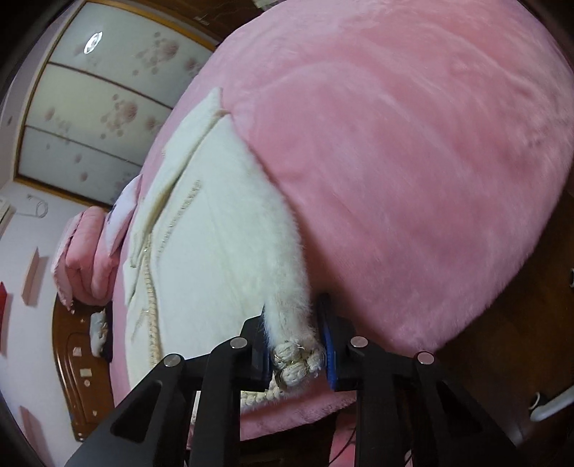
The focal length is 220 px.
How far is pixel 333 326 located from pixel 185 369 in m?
0.07

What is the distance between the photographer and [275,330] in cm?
9.2

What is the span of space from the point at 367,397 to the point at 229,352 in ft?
0.17

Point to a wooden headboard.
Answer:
[79,377]

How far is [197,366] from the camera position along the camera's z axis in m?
0.07

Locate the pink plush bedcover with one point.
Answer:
[413, 162]

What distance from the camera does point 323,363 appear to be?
8.5 cm

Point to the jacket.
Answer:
(215, 234)

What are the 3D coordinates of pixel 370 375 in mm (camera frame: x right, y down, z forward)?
(27, 44, 60)

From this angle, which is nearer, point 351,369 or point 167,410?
point 167,410

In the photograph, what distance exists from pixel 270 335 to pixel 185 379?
0.137 feet

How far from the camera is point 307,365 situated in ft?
0.27

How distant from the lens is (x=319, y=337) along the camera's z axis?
94 millimetres

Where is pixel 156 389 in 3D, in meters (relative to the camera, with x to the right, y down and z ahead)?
(-0.047, 0.051, 0.054)

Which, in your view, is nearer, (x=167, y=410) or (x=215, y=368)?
(x=167, y=410)

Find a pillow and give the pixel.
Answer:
[90, 252]

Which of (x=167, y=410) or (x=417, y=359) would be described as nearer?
(x=167, y=410)

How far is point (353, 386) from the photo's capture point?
6.6 centimetres

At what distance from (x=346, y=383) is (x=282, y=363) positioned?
0.096 ft

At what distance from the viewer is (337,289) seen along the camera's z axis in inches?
4.80

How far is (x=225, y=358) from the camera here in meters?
0.07
